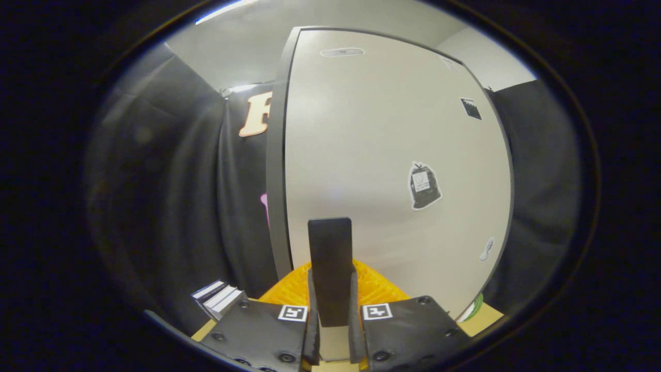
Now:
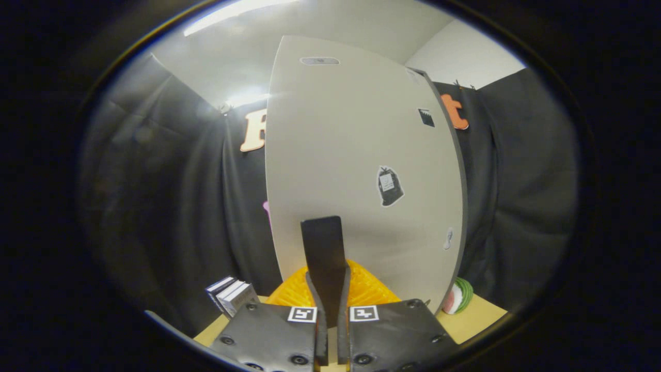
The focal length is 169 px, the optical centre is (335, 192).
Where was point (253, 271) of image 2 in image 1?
[247, 270]
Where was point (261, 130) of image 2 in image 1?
[264, 114]
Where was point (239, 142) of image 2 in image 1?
[239, 126]
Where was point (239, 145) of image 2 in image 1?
[238, 129]
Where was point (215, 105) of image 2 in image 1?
[215, 86]
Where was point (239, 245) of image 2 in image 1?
[232, 241]
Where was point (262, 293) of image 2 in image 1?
[255, 293]
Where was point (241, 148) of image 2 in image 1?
[240, 132]
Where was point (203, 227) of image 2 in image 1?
[193, 220]
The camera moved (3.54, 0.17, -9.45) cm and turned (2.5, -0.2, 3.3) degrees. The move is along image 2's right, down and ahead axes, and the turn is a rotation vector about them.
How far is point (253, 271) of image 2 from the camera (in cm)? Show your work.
In image 1: (247, 270)
Lens distortion: too large to triangulate
Depth ≈ 71.4 cm
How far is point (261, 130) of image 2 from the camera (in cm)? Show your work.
In image 1: (264, 114)
Lens distortion: too large to triangulate
Depth ≈ 71.4 cm
